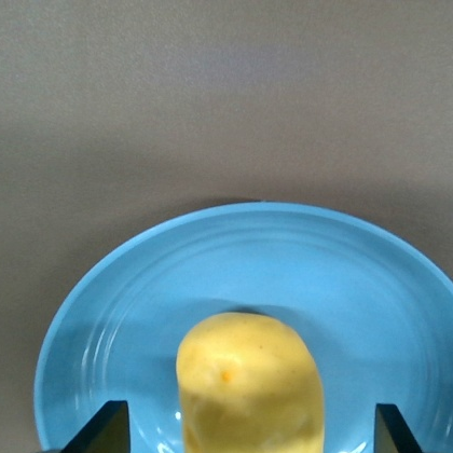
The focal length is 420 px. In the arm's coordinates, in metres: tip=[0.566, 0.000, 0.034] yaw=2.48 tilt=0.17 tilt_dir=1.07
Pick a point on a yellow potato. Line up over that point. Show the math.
Yellow potato: pixel (249, 415)
Going straight down, the gripper lands at: (255, 412)
Error right in the image ≈ -0.002 m
Error up in the image ≈ 0.006 m
Image right, in the arm's axes = (cos(yaw), sin(yaw)) = (cos(2.48), sin(2.48)) = (-0.789, 0.614)
Image up, in the arm's axes = (-sin(yaw), cos(yaw)) = (-0.614, -0.789)
Move = error right * image right + error up * image up = -0.002 * (-0.789, 0.614) + 0.006 * (-0.614, -0.789) = (-0.002, -0.006) m
New position = tip + move = (0.566, 0.000) + (-0.002, -0.006) = (0.564, -0.006) m
Length of the move = sqrt((-0.002)^2 + (-0.006)^2) = 0.006 m
Lined up before the move (within 0.02 m)? 0.006 < 0.02, so yes
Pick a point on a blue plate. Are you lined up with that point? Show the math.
Blue plate: pixel (388, 292)
Going straight down, the gripper lands at: (255, 412)
Error right in the image ≈ 0.058 m
Error up in the image ≈ 0.038 m
Image right, in the arm's axes = (cos(yaw), sin(yaw)) = (cos(2.48), sin(2.48)) = (-0.789, 0.614)
Image up, in the arm's axes = (-sin(yaw), cos(yaw)) = (-0.614, -0.789)
Move = error right * image right + error up * image up = 0.058 * (-0.789, 0.614) + 0.038 * (-0.614, -0.789) = (-0.069, 0.006) m
New position = tip + move = (0.566, 0.000) + (-0.069, 0.006) = (0.497, 0.006) m
Length of the move = sqrt((-0.069)^2 + 0.006^2) = 0.069 m
Lined up (within 0.02 m)? 0.069 >= 0.02, so no
